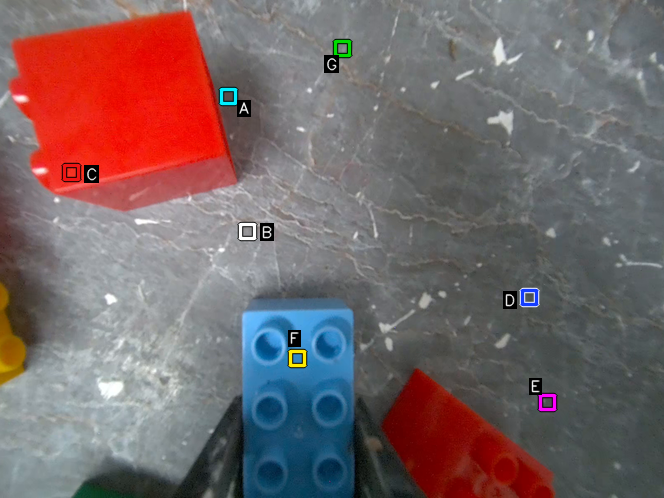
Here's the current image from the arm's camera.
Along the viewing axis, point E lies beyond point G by 0.9 in.
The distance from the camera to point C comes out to 2.2 in.
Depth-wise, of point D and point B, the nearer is point B.
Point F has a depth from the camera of 3.1 in.
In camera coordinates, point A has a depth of 3.6 in.
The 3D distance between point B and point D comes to 4.5 in.
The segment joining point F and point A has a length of 3.2 in.
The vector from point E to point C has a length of 6.9 in.
